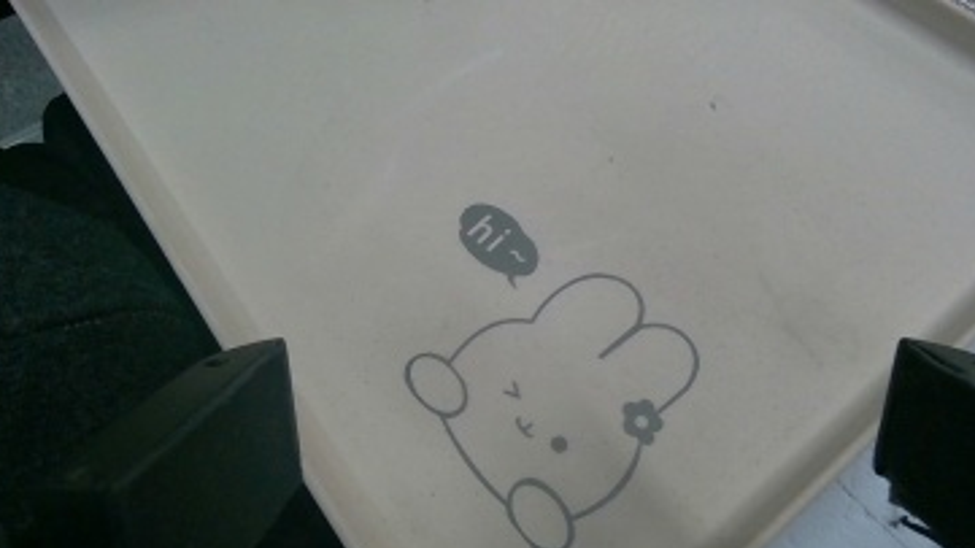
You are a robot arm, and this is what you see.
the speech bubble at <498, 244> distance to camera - 7.4 inches
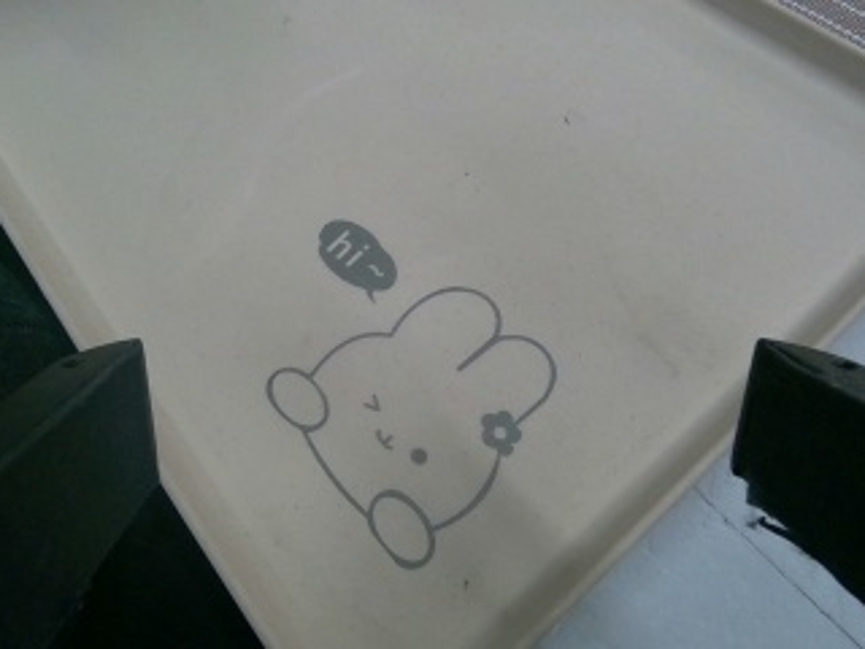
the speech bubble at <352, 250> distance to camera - 7.6 inches
